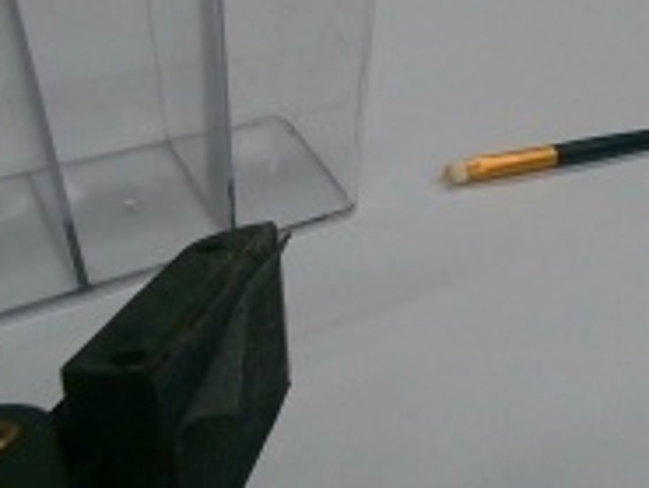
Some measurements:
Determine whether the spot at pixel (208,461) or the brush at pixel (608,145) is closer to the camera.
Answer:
spot at pixel (208,461)
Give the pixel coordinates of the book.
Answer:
No book visible
